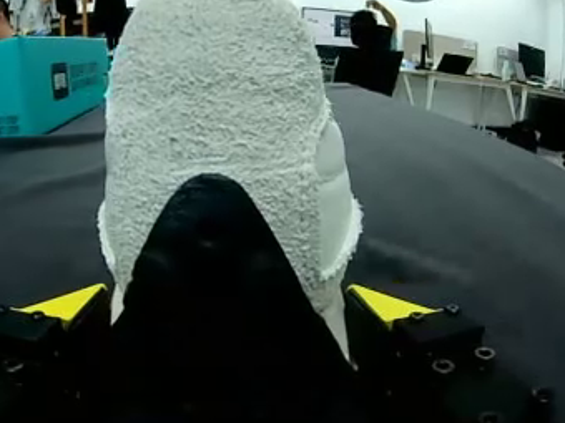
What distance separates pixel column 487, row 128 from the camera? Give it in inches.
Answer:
146.3 inches
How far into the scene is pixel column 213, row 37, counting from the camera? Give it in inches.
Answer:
3.3 inches
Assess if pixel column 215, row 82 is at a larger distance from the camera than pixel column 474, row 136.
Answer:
no
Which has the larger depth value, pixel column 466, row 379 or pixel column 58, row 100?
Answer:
pixel column 58, row 100
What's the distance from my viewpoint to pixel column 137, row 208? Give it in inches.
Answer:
3.4 inches
